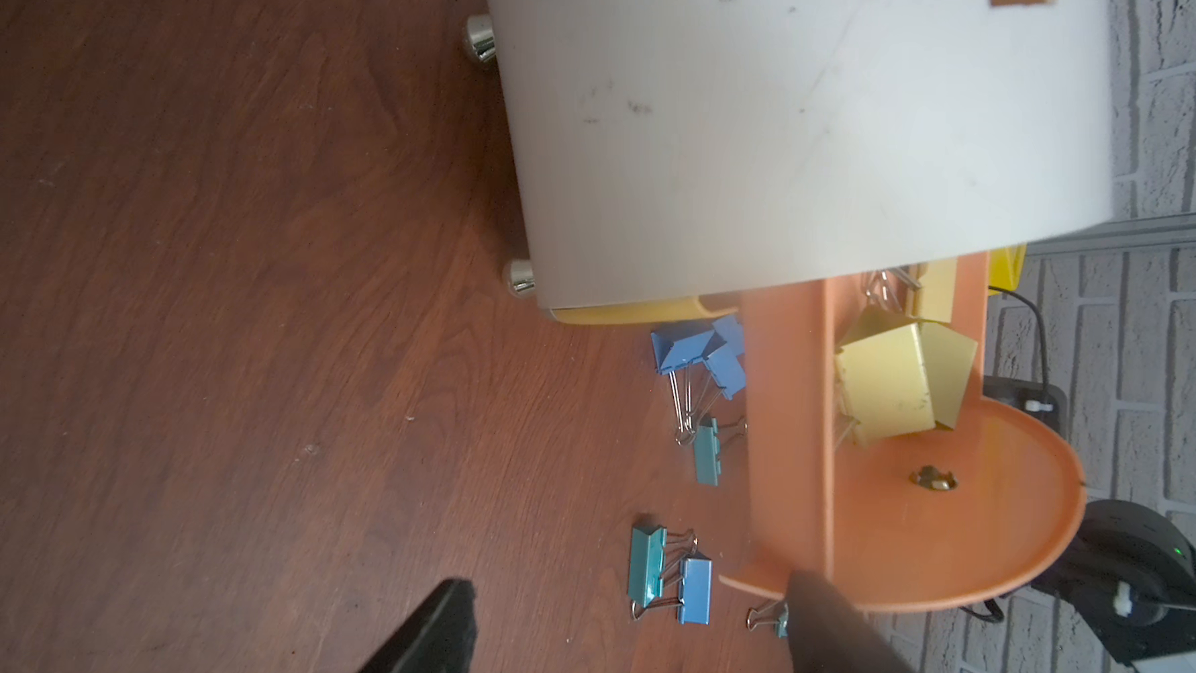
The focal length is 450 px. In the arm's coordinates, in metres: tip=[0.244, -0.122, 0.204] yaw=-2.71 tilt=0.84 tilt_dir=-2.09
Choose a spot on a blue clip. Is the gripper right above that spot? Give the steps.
Blue clip: pixel (695, 566)
Going straight down, the gripper lands at: (389, 429)
Offset right in the image ~ 0.234 m
Offset up in the image ~ -0.145 m
Image right, in the arm's axes = (cos(yaw), sin(yaw)) = (cos(-2.71), sin(-2.71)) = (-0.908, -0.418)
Image up, in the arm's axes = (-sin(yaw), cos(yaw)) = (0.418, -0.908)
Move = offset right * image right + offset up * image up = 0.234 * (-0.908, -0.418) + (-0.145) * (0.418, -0.908) = (-0.273, 0.034) m
Target = tip + move = (0.244, -0.122) + (-0.273, 0.034) = (-0.029, -0.088) m
Length of the move = sqrt((-0.273)**2 + 0.034**2) = 0.275 m
Lined up (within 0.02 m)? 0.275 >= 0.02, so no
